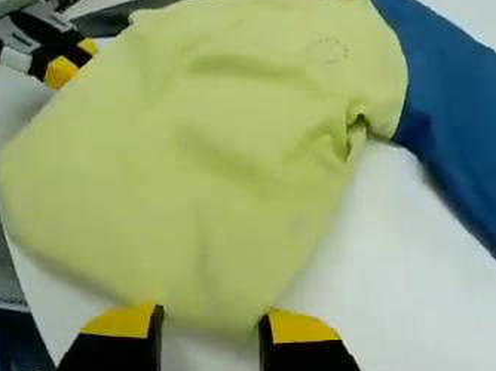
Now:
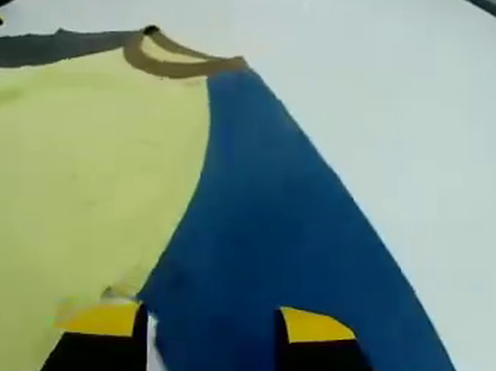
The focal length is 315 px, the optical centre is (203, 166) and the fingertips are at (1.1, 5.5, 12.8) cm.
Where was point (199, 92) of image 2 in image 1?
[362, 2]
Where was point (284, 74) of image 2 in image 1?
out of view
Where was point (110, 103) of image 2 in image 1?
[284, 16]
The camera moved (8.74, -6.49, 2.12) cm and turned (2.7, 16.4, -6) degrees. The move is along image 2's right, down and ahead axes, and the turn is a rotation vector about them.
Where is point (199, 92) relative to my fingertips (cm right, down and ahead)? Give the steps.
Same point in image 1: (362, 2)
Lens distortion: too large to triangulate
Estimated depth ≈ 25.0 cm
Right of the camera = (x - centre x) × depth / focal length = (199 - 203) × 25.0 / 315 = -0.3 cm
Down from the camera = (y - centre y) × depth / focal length = (92 - 166) × 25.0 / 315 = -5.9 cm
Offset = (right, down, depth) - fingertips = (-0.3, -5.9, 25.0) - (1.1, 5.5, 12.8) = (-1.4, -11.4, 12.2) cm
Would the fingertips close on that exact spot? no
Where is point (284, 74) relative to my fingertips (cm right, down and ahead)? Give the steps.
Same point in image 1: out of view, so can't triangulate
Estimated depth ≈ 27.4 cm
Right of the camera ≈ 7.4 cm
Down from the camera ≈ -8.4 cm
Offset = (right, down, depth) - fingertips = (7.4, -8.4, 27.4) - (1.1, 5.5, 12.8) = (6.3, -13.9, 14.6) cm
Would the fingertips close on that exact spot? no
